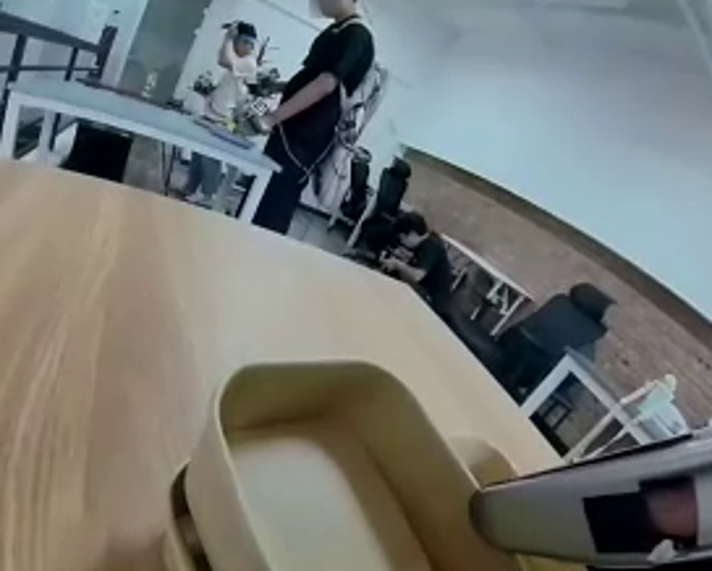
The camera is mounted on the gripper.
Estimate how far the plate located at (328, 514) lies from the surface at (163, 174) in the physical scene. They're about 391 centimeters apart.
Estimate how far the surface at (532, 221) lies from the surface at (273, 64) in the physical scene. They're about 327 centimeters apart.
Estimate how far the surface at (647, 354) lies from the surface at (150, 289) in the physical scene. They're about 304 centimeters apart.
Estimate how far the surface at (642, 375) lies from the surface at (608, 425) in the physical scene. They're about 48 centimeters apart.
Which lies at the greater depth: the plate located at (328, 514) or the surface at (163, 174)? Probably the surface at (163, 174).
